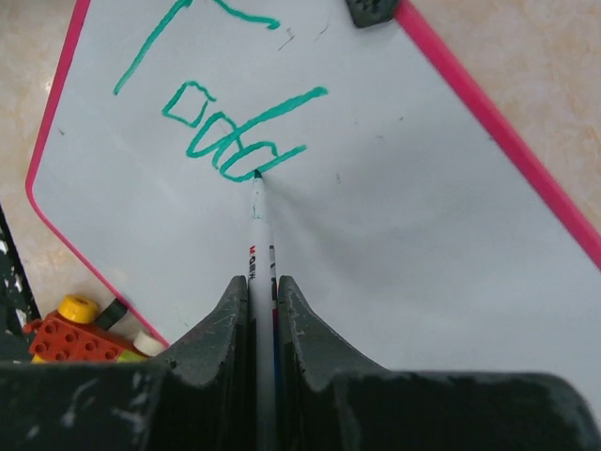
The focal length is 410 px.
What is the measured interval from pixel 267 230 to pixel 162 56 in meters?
0.09

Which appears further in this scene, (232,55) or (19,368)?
(232,55)

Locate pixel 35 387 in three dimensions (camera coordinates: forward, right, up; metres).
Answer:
(0.031, -0.022, -0.013)

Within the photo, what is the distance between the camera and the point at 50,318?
29.4 centimetres

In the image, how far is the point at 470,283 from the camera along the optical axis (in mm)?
167

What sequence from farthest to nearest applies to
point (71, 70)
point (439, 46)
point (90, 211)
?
point (90, 211), point (71, 70), point (439, 46)

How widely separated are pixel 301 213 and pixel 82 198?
158 millimetres

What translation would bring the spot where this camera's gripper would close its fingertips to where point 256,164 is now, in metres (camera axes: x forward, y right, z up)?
(0.030, -0.007, 0.048)

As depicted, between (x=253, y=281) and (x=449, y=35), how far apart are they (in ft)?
1.15

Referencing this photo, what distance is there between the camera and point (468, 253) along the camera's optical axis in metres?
0.16

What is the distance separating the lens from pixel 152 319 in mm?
298

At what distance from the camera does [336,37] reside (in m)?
0.13

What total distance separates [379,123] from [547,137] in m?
0.33

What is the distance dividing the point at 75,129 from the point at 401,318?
0.657 ft

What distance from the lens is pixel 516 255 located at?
0.15 meters

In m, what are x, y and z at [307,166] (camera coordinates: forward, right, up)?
(0.168, 0.003, 0.024)

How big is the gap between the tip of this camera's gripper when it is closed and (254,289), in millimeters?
27

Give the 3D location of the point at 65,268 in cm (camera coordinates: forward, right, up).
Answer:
(31.8, -19.2, -3.5)

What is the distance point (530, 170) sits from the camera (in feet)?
0.43

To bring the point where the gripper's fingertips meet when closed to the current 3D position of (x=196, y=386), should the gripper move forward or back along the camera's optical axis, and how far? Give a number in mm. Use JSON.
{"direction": "back", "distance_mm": 108}

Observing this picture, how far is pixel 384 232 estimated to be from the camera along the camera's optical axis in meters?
0.17

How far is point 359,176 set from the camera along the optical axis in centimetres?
16.0

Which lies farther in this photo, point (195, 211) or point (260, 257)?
point (195, 211)

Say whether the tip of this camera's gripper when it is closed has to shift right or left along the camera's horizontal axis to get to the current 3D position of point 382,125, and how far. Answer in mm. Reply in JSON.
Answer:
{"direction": "right", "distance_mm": 41}

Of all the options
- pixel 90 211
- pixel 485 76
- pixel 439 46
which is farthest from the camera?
pixel 485 76

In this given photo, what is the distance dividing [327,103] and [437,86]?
0.125 ft
